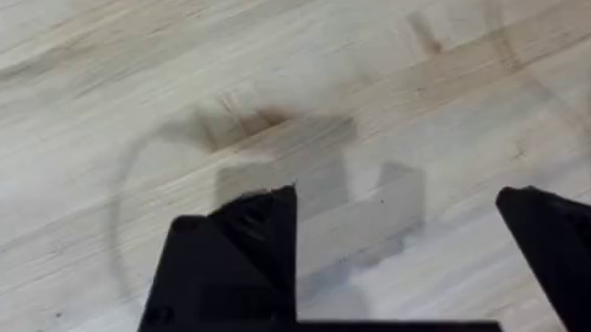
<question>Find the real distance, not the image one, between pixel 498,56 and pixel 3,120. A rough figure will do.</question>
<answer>around 46 cm</answer>
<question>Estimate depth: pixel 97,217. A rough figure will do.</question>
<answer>around 39 cm</answer>
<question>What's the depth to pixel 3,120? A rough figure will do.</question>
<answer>around 39 cm</answer>
